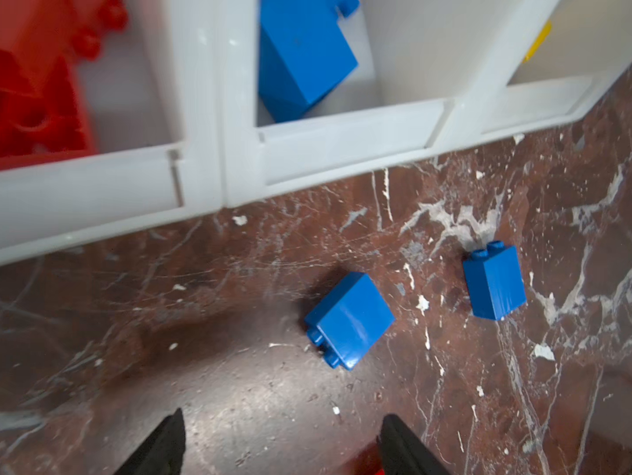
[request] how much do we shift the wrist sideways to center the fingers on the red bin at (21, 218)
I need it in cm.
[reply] left 7.6
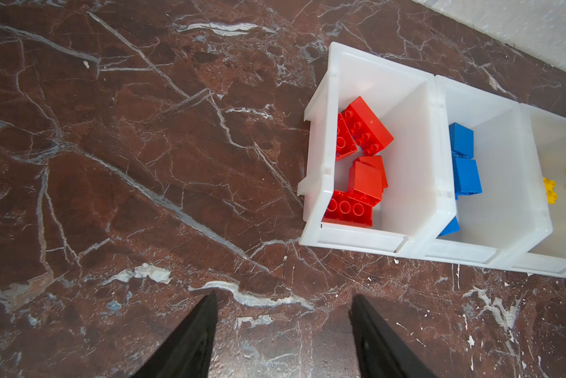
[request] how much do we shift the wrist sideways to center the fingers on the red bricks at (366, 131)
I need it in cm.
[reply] right 9.8
